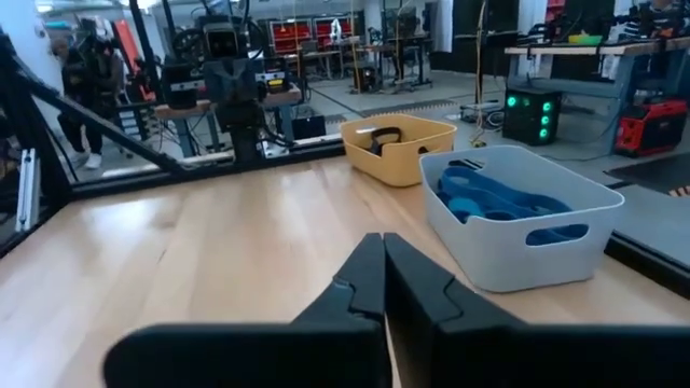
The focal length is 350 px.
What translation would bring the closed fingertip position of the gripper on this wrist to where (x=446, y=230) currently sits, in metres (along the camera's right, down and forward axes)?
(0.101, 0.020, 0.277)

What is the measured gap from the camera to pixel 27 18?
2.82 metres

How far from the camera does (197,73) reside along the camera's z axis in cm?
54.0

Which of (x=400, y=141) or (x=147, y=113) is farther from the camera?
(x=147, y=113)

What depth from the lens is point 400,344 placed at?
0.08 meters

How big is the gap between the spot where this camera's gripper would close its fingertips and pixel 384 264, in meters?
0.03

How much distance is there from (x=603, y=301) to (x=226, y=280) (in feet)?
1.21

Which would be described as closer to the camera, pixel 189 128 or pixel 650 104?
pixel 189 128

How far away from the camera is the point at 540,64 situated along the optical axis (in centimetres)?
340.5

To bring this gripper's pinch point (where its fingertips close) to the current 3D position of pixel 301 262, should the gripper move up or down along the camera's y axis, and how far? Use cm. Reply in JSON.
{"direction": "down", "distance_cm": 5.9}

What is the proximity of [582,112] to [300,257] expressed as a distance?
14.100 ft

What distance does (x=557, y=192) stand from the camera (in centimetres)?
39.4

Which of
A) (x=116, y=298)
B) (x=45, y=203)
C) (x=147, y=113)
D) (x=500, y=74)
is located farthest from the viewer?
(x=500, y=74)

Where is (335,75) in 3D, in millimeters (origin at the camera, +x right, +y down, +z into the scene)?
(-127, -1591, 4687)

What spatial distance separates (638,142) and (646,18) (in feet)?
3.17

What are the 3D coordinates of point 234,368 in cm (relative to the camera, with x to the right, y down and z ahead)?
(-1.1, 1.8, 3.6)

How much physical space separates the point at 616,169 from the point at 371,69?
306.6 centimetres

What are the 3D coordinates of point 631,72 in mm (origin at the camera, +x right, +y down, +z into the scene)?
(2195, -941, 2677)

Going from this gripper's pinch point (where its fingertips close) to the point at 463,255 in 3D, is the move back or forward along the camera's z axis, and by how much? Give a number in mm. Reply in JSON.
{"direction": "forward", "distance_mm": 243}

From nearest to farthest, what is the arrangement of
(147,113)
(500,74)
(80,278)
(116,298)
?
(116,298) → (80,278) → (147,113) → (500,74)

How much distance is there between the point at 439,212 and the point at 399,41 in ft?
15.39

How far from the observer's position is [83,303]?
0.37 meters

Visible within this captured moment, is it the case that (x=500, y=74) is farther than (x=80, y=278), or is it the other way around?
(x=500, y=74)

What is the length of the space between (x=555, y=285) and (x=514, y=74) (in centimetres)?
385.8

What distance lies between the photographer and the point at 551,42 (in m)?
3.22

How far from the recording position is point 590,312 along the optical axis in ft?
0.98

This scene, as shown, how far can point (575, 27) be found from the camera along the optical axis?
3183 mm
